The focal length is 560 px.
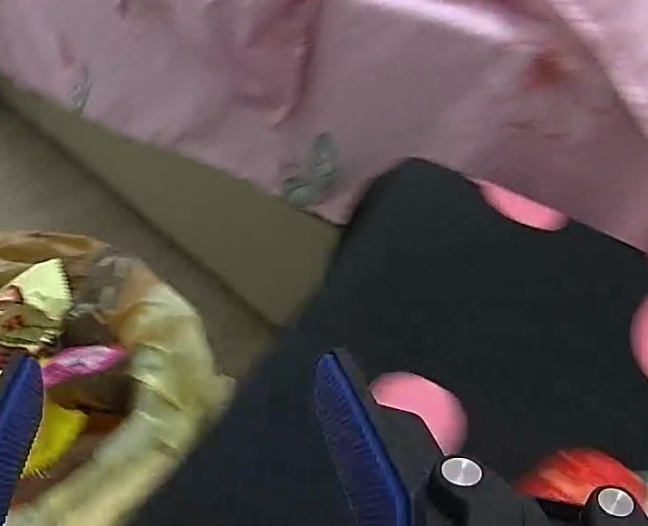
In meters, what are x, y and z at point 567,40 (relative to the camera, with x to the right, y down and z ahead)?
(0.188, -0.153, 0.362)

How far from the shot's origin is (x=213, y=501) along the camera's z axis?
192 millimetres

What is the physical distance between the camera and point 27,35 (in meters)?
1.025

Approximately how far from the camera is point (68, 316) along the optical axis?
281 mm

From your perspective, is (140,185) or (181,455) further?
(140,185)

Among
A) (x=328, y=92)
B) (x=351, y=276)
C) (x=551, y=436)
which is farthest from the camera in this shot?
(x=328, y=92)

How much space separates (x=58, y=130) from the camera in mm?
1189

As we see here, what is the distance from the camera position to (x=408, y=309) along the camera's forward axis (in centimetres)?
27.0

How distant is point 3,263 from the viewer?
0.284 m

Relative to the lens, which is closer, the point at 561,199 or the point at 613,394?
the point at 613,394

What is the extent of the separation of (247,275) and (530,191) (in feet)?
1.676

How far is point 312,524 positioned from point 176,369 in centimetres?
9.6

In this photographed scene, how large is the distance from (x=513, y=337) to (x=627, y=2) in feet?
0.756

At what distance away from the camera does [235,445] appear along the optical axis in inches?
8.28

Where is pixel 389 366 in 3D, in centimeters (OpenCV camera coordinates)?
(3.0, 4.5, 24.5)

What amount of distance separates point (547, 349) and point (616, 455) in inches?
2.54

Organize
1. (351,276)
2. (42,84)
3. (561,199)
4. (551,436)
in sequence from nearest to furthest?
(551,436), (351,276), (561,199), (42,84)

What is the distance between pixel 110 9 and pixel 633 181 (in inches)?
29.14

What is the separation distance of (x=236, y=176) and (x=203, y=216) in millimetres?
156

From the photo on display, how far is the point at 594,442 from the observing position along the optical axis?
225 millimetres

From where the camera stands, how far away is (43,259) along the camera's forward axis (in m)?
0.298

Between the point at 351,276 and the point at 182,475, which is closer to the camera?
the point at 182,475

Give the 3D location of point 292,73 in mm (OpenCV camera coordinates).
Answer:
(-26, -187, 534)
